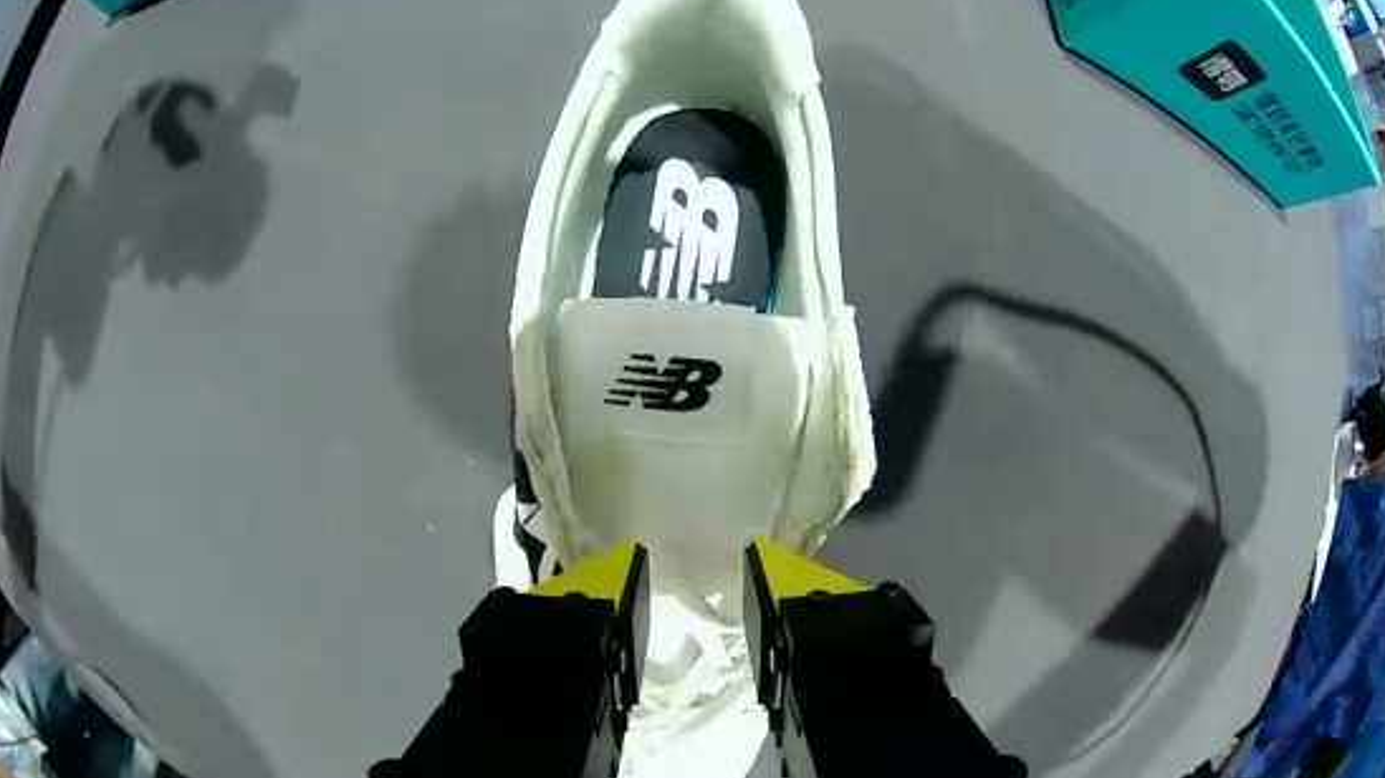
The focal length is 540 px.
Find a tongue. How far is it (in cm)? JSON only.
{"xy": [681, 397], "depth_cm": 12.0}
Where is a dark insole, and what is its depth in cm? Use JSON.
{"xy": [693, 233], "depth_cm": 16.9}
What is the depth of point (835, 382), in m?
0.11
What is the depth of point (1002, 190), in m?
0.22
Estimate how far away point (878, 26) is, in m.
0.22
